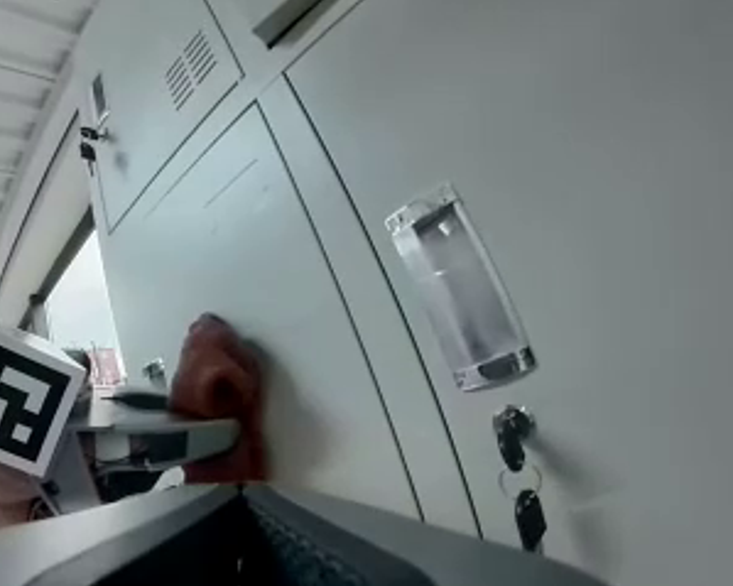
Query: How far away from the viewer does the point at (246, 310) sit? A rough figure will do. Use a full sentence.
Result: From the lens, the point at (246, 310) is about 27 centimetres away.
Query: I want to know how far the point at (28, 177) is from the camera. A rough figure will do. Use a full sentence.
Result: In this image, the depth of the point at (28, 177) is roughly 153 centimetres.
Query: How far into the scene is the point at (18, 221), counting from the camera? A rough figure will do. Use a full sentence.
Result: The camera sees the point at (18, 221) at a depth of 178 centimetres.
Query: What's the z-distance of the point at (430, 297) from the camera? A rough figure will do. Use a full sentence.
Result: The point at (430, 297) is at a depth of 21 centimetres.
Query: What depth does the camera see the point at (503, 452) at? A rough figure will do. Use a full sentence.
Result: From where the picture was taken, the point at (503, 452) is about 16 centimetres away.
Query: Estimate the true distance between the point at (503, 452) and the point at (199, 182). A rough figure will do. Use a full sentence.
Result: The direct distance between the point at (503, 452) and the point at (199, 182) works out to 30 centimetres.
